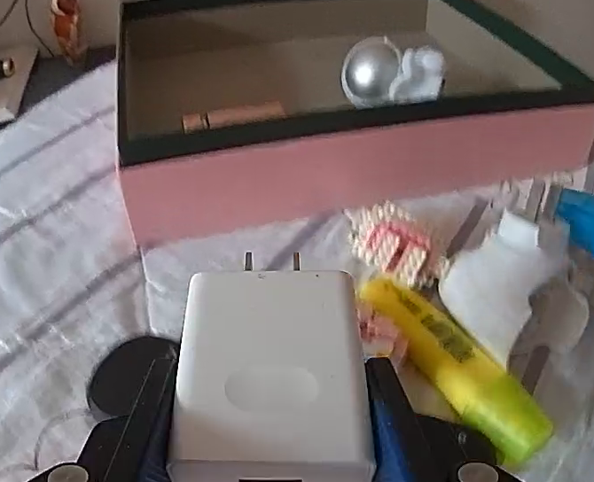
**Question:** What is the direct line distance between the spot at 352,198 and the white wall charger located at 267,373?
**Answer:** roughly 187 millimeters

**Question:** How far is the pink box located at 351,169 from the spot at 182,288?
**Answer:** roughly 101 millimeters

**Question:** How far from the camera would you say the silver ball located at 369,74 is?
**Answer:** roughly 329 millimeters

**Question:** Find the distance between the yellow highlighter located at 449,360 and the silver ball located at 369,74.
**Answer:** roughly 198 millimeters

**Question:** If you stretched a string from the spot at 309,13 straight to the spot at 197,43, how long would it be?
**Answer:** roughly 100 millimeters

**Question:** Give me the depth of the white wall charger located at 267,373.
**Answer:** roughly 104 millimeters

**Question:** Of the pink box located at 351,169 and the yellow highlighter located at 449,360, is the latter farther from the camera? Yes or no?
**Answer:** no

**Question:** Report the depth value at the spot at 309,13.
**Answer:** roughly 440 millimeters

